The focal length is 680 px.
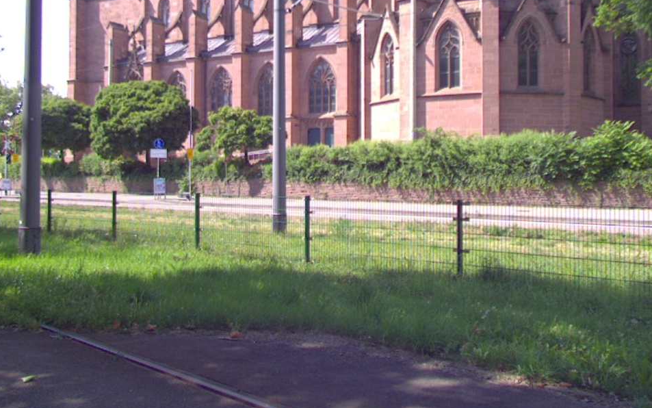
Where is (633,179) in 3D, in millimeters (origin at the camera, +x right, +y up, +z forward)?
(12418, 998, 28214)

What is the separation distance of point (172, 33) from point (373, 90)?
30.8m

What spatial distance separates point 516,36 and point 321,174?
13.5m

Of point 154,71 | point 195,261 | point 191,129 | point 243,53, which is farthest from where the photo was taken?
point 154,71

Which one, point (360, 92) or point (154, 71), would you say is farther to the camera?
point (154, 71)

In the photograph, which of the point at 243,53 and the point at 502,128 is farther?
the point at 243,53

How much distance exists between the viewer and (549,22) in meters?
39.6

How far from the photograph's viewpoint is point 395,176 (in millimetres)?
34999

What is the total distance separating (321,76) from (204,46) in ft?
41.7

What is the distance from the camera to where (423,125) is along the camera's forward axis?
4043cm

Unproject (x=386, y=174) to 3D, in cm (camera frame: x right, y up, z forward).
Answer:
(312, 151, 3539)

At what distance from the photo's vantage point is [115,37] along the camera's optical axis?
64826mm

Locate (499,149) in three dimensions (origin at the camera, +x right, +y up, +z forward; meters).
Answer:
(7.95, 2.45, 31.77)

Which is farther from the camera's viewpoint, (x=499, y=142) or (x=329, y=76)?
(x=329, y=76)

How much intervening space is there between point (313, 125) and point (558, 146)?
28990 millimetres

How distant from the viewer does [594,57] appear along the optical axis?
41671 millimetres

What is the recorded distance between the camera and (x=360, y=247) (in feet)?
46.1

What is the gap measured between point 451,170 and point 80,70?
54.3 m

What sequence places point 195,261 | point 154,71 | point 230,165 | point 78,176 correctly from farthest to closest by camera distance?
point 154,71, point 78,176, point 230,165, point 195,261

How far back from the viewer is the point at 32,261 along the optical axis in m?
10.8

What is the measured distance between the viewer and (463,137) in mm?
33545

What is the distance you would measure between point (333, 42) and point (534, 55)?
20082 millimetres

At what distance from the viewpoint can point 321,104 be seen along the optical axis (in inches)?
2196
